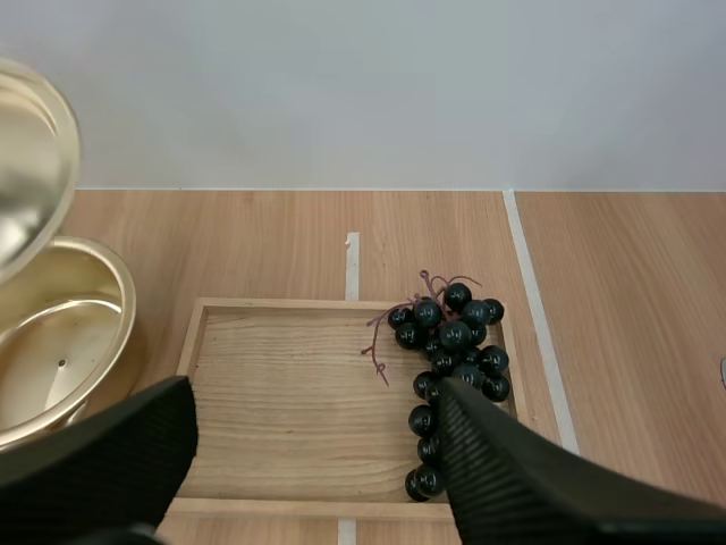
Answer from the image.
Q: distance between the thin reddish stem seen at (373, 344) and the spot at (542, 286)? 16.8 centimetres
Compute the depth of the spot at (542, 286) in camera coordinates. 40.2 centimetres
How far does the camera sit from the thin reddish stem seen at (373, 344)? 35.9 centimetres
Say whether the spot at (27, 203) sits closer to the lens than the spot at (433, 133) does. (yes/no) yes
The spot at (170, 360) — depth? 36.2 centimetres
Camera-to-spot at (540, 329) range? 37.7 centimetres
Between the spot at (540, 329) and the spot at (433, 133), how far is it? 20.1 centimetres
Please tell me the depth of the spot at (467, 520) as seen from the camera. 9.1 centimetres
